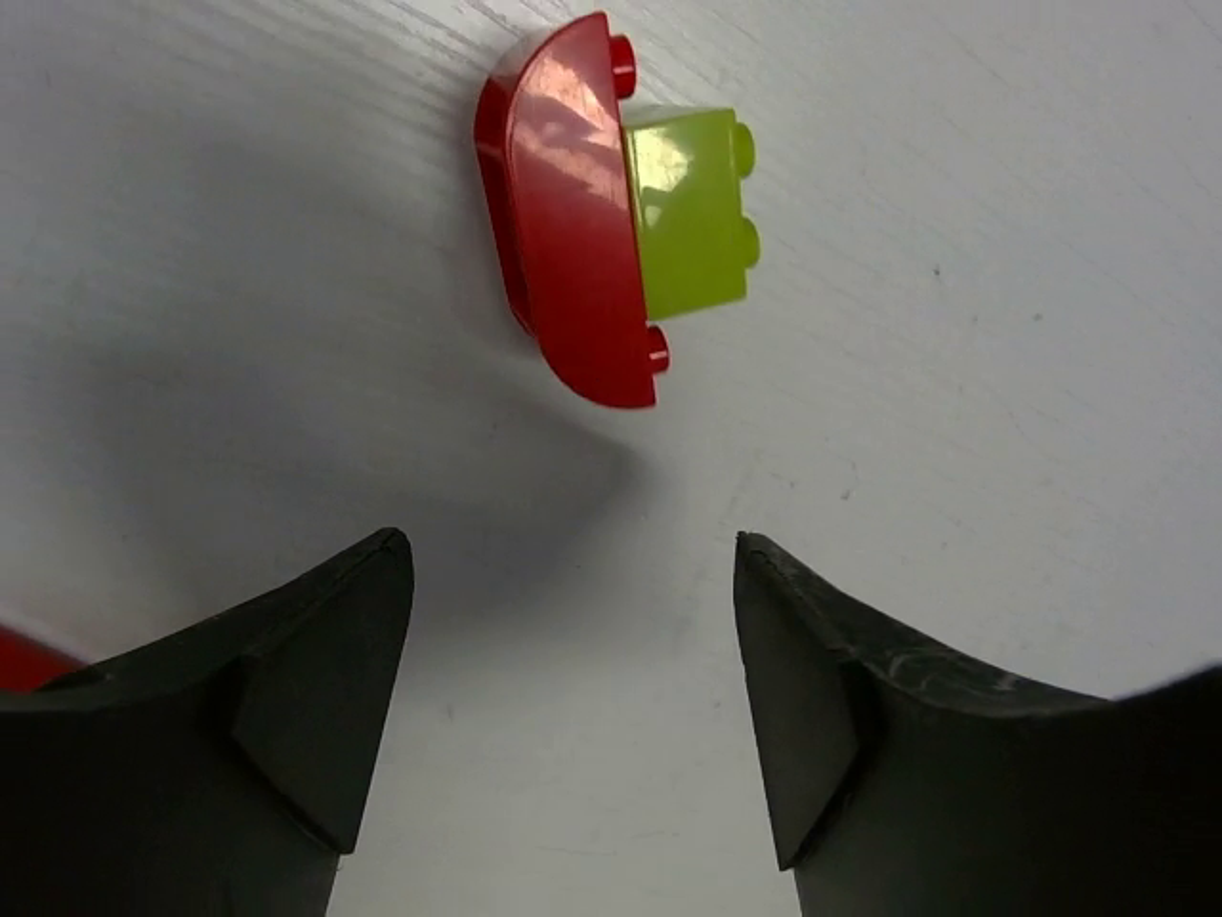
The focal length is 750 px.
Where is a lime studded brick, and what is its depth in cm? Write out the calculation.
Location: (692, 207)
Edge pixels: (684, 108), (711, 307)
Apparent size = √((711 − 684)² + (307 − 108)²) = 201 px
True size ≈ 3.3 cm
Depth = focal length × true size ÷ apparent size = 750 × 3.3 ÷ 201 = 12.3 cm
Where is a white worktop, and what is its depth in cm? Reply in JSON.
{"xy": [993, 440], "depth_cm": 20.9}
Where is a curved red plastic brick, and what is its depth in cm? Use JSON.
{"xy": [564, 220], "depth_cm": 11.7}
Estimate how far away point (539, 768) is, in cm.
21.3
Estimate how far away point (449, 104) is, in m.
0.135
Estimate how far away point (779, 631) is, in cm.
10.9
